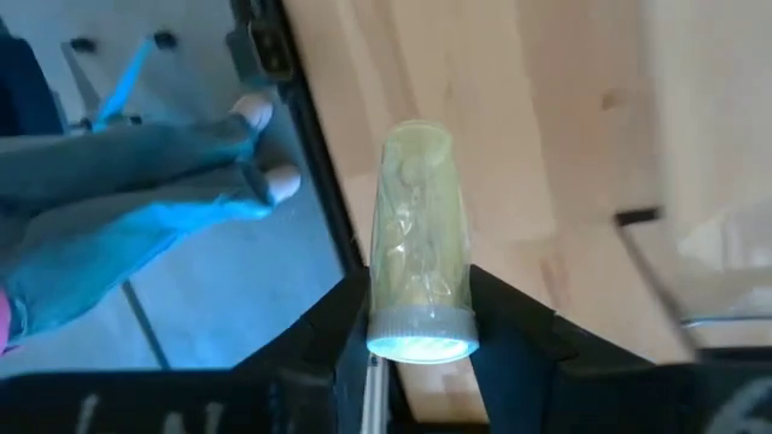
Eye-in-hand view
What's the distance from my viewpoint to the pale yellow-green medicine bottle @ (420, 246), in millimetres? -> roughly 95 millimetres
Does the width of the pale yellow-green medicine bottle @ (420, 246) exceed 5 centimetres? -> no
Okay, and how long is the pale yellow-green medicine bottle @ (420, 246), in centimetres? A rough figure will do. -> roughly 7 centimetres
